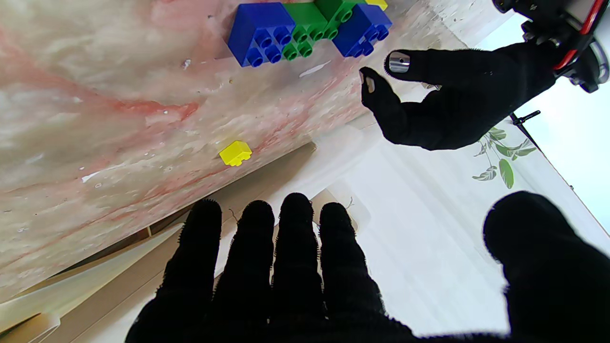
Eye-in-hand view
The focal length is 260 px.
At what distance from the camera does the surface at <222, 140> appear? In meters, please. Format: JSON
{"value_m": 0.318}

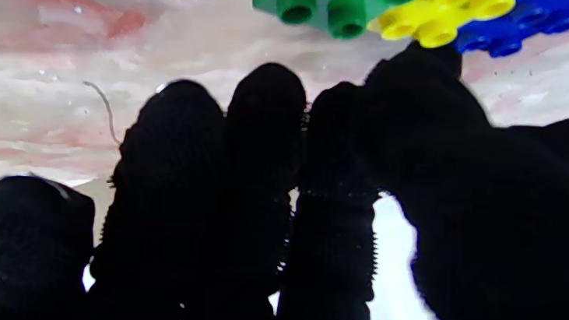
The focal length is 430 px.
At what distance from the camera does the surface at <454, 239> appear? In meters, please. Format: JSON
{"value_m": 0.069}

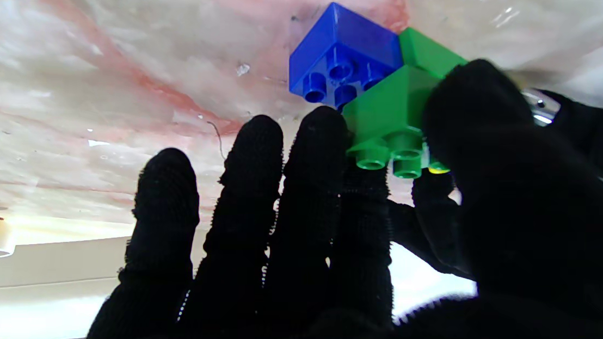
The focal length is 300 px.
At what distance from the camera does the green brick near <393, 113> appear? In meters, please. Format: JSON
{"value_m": 0.094}

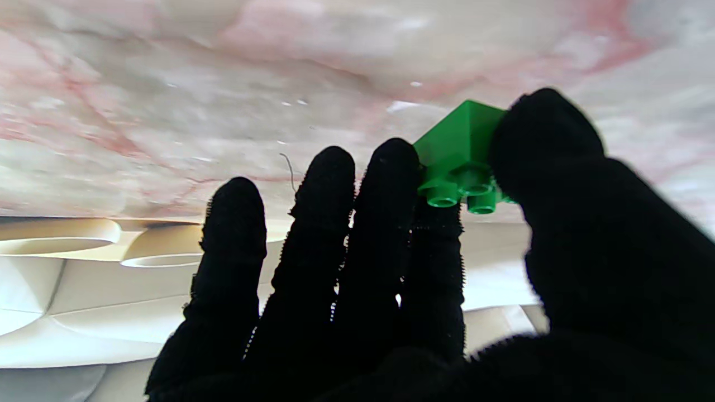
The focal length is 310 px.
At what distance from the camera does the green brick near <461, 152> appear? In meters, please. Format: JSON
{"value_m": 0.092}

